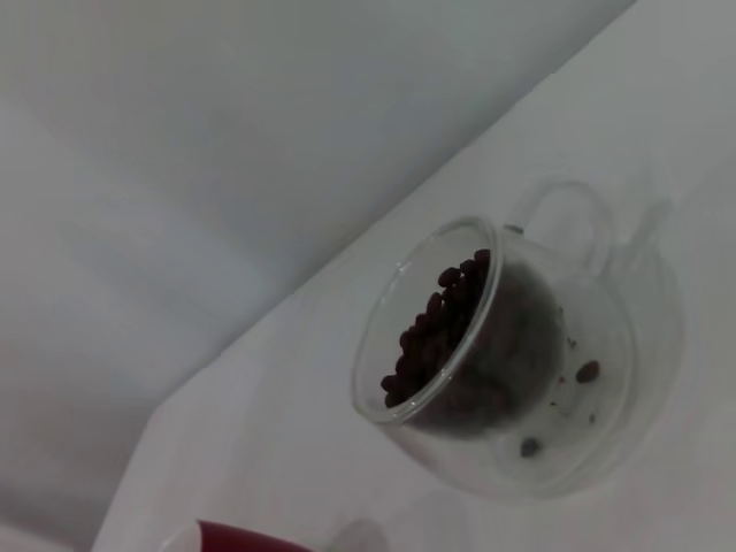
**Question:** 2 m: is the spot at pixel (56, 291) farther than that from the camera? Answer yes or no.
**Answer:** No.

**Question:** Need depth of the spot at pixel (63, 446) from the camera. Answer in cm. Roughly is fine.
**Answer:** ~111 cm.

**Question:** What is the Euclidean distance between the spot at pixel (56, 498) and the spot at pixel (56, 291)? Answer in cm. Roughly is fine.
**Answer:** ~69 cm.

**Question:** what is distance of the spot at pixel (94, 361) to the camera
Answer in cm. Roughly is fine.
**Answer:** ~88 cm.

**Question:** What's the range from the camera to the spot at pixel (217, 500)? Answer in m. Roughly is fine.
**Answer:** ~0.58 m.

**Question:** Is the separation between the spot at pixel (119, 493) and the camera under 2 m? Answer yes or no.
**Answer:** Yes.

